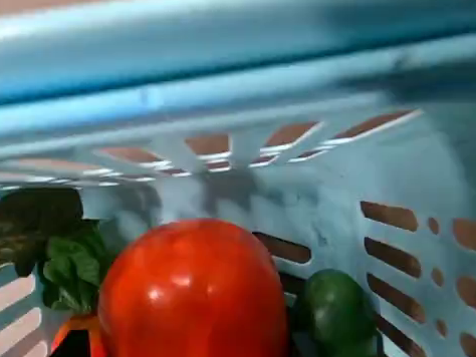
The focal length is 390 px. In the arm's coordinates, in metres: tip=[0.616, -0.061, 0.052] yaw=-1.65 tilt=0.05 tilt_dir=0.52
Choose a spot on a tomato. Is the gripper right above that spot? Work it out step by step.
Tomato: pixel (193, 304)
Where the gripper would land: (191, 339)
Gap right in the picture ~ 0.004 m
Gap up in the picture ~ 0.025 m
Picture right, in the arm's axes = (cos(yaw), sin(yaw)) = (cos(-1.65), sin(-1.65)) = (-0.079, -0.997)
Picture up, in the arm's axes = (-sin(yaw), cos(yaw)) = (0.997, -0.079)
Move = gap right * picture right + gap up * picture up = 0.004 * (-0.079, -0.997) + 0.025 * (0.997, -0.079) = (0.025, -0.006) m
Target = tip + move = (0.616, -0.061) + (0.025, -0.006) = (0.641, -0.067) m
Length of the move = sqrt(0.025**2 + (-0.006)**2) = 0.026 m
Lined up (within 0.02 m)? 0.026 >= 0.02, so no
